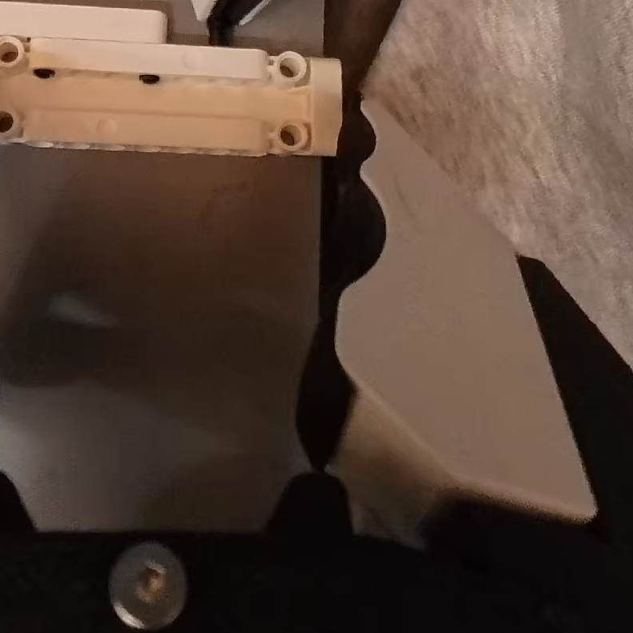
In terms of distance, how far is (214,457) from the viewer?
0.148m

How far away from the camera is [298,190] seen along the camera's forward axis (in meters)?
0.150

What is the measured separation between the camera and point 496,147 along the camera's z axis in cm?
15.5

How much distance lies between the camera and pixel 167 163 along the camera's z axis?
14.0 cm

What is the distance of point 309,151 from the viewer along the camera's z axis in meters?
0.145

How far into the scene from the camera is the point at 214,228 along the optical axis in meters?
0.145

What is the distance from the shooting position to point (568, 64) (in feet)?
0.496

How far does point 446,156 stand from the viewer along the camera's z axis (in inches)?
6.10
